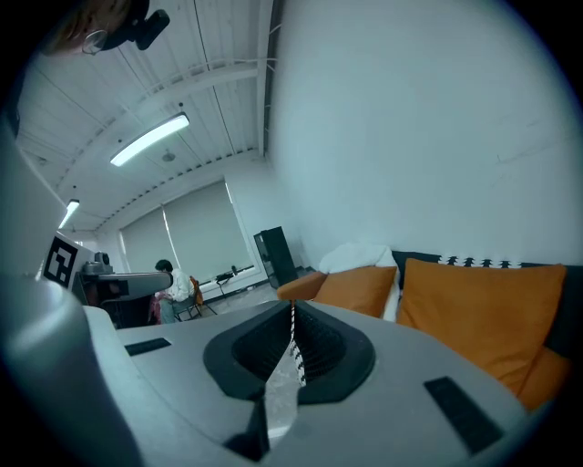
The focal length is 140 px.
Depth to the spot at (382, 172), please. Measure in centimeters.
Roughly 56.6 cm from the viewpoint.
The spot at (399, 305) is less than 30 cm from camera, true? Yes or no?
No
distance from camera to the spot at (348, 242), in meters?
The spot at (348, 242) sits about 1.089 m away.
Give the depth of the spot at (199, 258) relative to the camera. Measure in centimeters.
About 278.0 cm from the camera.
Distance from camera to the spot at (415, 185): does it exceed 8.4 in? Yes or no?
Yes
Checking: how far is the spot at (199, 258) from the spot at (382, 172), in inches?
Approximately 137.2 in.
